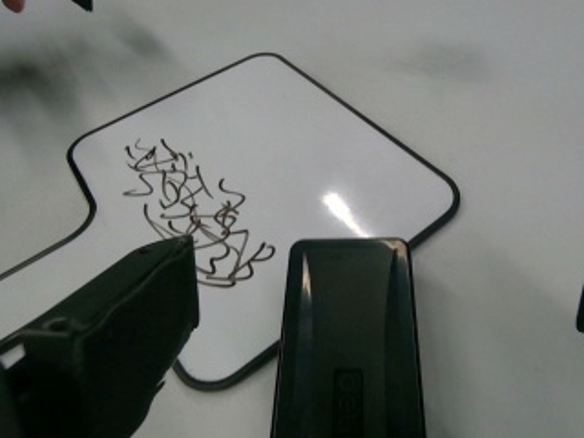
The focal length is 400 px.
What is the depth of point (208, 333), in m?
0.173
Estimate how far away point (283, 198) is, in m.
0.215
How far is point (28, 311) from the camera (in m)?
0.187
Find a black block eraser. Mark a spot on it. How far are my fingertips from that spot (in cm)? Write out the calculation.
Where the fingertips would meet: at (377, 242), depth: about 11.2 cm
Black block eraser: at (349, 336), depth: about 13.9 cm
Forward = object depth - fingertip depth = 13.9 - 11.2 = 2.7 cm
Right of the fingertips: about -0.8 cm
Down from the fingertips: about 3.5 cm
Distance = sqrt(forward^2 + right^2 + down^2) = sqrt(2.7^2 + (-0.8)^2 + 3.5^2) = 4.5 cm
